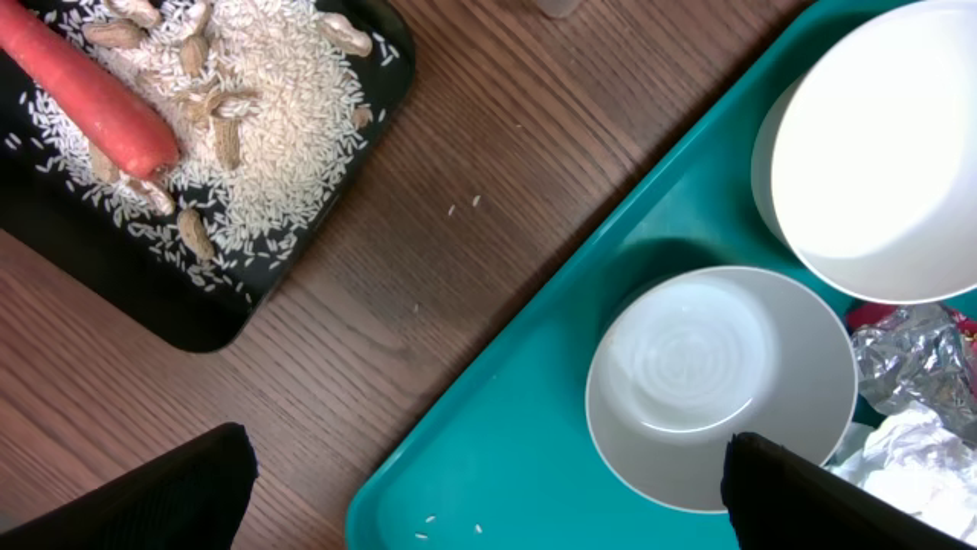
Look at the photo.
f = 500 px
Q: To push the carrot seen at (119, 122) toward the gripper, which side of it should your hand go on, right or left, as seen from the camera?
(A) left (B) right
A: (A)
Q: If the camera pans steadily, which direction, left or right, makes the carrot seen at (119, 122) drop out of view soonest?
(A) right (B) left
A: (A)
